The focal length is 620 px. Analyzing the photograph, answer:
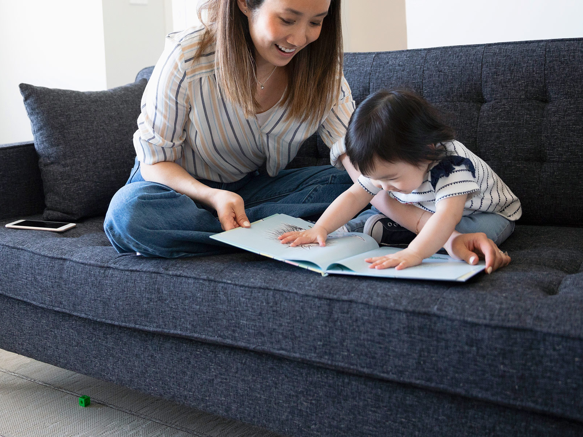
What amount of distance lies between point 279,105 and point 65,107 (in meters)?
0.62

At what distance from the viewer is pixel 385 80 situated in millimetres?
1592

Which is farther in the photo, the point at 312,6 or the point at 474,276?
the point at 312,6

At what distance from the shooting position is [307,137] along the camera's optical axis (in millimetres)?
1461

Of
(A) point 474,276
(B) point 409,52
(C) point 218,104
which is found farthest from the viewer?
(B) point 409,52

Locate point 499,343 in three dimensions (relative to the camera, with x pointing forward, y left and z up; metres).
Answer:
(0.81, -0.27, -0.16)

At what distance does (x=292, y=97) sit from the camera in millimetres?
1373

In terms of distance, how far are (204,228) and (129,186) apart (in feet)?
0.61

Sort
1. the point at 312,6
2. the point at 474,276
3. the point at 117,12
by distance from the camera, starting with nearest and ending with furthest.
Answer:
1. the point at 474,276
2. the point at 312,6
3. the point at 117,12

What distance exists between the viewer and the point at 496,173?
1464 millimetres

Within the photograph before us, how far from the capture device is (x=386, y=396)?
94 centimetres

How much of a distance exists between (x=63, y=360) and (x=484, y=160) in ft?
3.45

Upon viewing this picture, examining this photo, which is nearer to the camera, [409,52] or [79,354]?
[79,354]

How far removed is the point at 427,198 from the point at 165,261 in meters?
0.50

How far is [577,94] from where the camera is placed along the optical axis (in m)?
1.39

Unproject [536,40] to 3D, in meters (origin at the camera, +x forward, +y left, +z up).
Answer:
(1.44, -0.57, 0.42)

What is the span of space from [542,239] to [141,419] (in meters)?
0.94

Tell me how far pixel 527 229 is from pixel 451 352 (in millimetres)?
641

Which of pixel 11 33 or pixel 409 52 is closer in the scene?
pixel 409 52

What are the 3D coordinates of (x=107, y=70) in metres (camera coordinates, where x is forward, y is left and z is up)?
(2.77, 0.82, 0.66)

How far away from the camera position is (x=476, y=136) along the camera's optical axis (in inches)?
58.1

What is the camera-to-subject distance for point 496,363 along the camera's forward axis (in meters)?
0.82

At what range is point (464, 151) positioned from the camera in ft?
3.90
